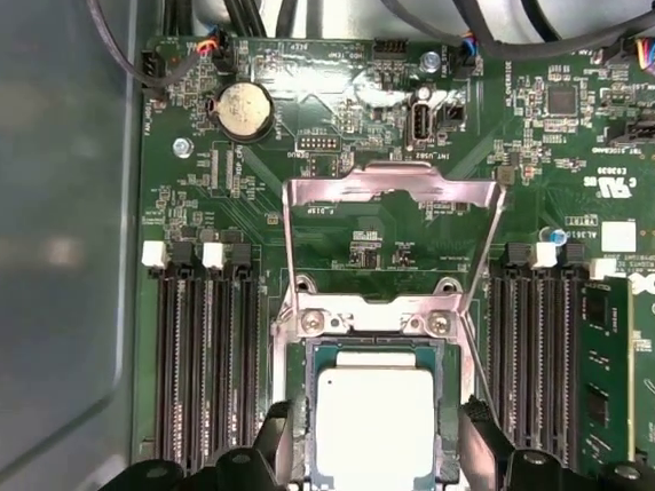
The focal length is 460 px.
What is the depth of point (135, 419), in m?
0.17
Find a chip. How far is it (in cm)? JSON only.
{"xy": [560, 96], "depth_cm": 17.5}
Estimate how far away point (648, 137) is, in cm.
16.6
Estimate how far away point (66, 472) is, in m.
0.13
